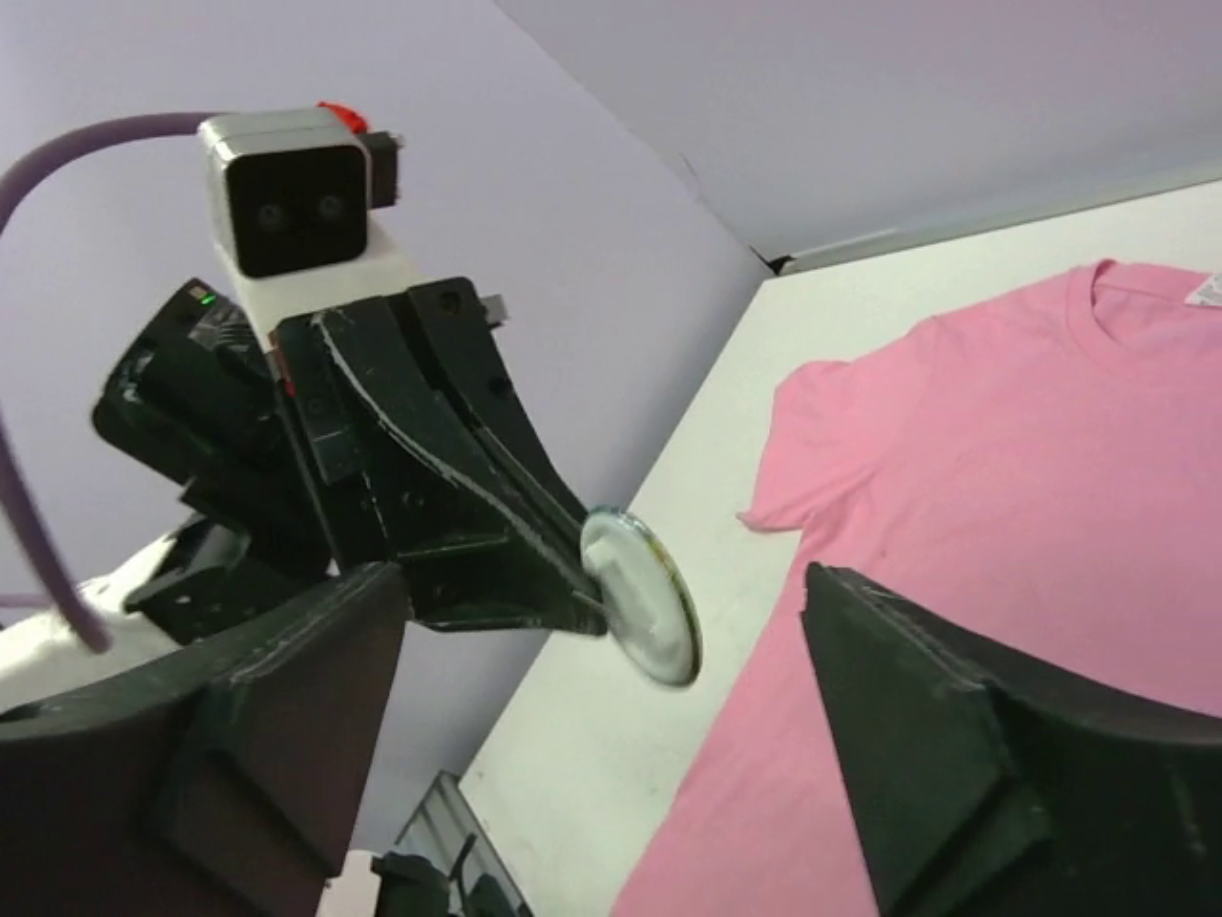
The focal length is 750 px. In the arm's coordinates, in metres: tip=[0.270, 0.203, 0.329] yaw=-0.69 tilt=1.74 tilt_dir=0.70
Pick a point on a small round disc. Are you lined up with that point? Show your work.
Small round disc: pixel (646, 600)
Where the gripper would land if it went straight down: (663, 599)
Offset right in the image ≈ -0.006 m
Offset up in the image ≈ 0.004 m
Image right, in the arm's axes = (cos(yaw), sin(yaw)) = (cos(-0.69), sin(-0.69)) = (0.771, -0.637)
Image up, in the arm's axes = (-sin(yaw), cos(yaw)) = (0.637, 0.771)
Move = offset right × image right + offset up × image up = -0.006 × (0.771, -0.637) + 0.004 × (0.637, 0.771) = (-0.002, 0.007) m
New position = tip + move = (0.270, 0.203) + (-0.002, 0.007) = (0.268, 0.210) m
Length of the move = √((-0.002)² + 0.007²) = 0.007 m
Lined up (within 0.02 m)? 0.007 < 0.02, so yes
